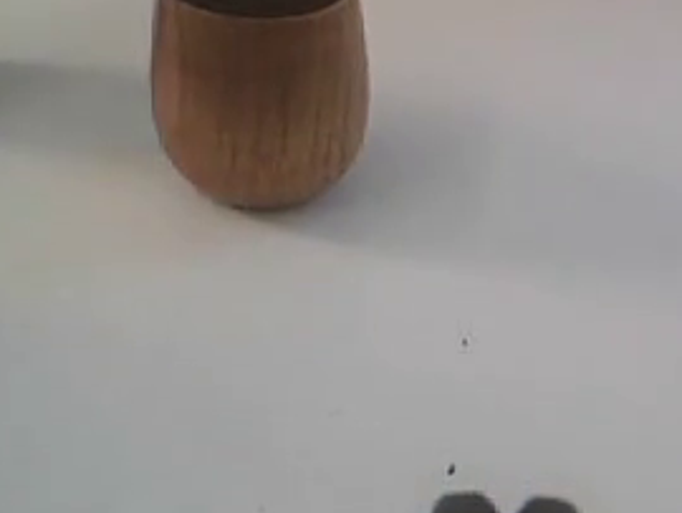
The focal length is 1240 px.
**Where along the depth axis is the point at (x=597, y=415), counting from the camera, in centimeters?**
About 36.4 cm.

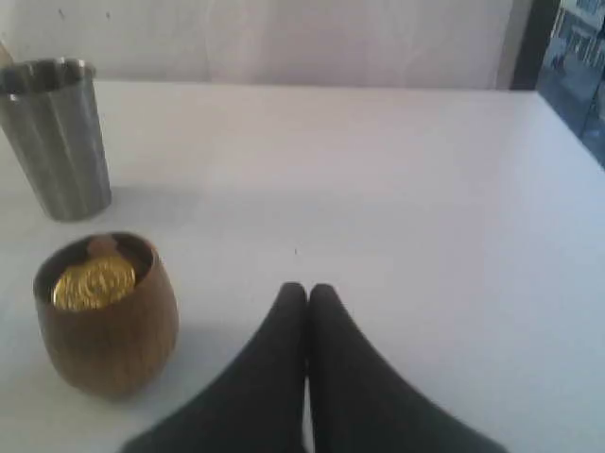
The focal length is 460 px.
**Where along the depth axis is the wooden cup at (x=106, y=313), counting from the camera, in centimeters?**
About 24.1 cm.

